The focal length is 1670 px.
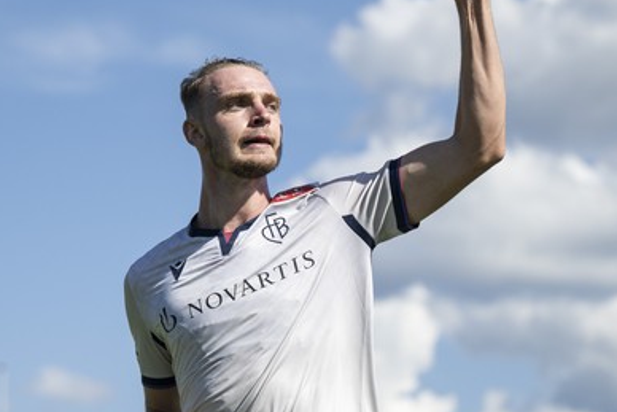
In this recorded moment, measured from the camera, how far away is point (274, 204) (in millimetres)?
6123

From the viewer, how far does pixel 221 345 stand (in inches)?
228

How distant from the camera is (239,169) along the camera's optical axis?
6.05 m

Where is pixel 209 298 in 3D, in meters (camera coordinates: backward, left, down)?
(-5.87, 0.35, 0.32)

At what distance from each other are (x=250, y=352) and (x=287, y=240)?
45 cm

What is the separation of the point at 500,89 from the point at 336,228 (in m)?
0.79

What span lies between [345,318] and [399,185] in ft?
1.68

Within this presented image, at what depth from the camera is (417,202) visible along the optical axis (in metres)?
5.89

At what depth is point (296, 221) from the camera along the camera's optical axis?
6.00 meters

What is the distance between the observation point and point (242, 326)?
577cm

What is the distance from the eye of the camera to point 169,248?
6.18m

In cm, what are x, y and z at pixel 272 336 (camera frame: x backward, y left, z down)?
(-572, 12, 45)

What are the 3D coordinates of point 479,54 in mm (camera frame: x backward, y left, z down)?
(-5650, -577, -509)

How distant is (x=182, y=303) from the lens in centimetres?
592

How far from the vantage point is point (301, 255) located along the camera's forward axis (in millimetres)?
5881

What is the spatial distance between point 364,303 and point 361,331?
0.36 feet

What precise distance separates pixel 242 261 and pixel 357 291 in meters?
0.42

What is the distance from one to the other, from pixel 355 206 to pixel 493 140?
605mm
